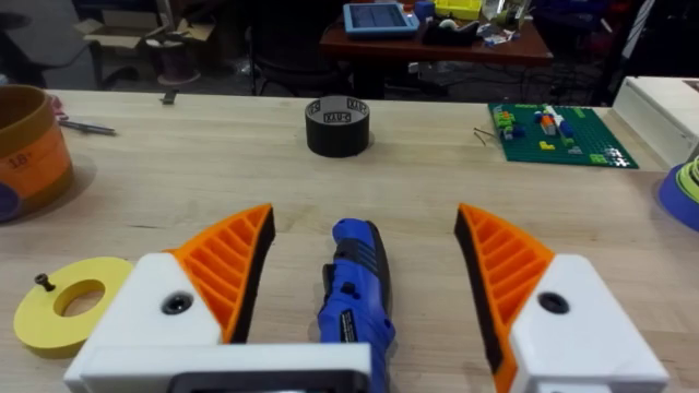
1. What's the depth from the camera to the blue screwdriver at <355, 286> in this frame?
31.1 centimeters.
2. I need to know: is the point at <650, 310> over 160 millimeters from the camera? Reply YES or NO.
YES.
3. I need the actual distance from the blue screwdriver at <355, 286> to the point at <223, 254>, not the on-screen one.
17.9 centimeters.
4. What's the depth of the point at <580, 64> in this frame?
328.6 centimeters.
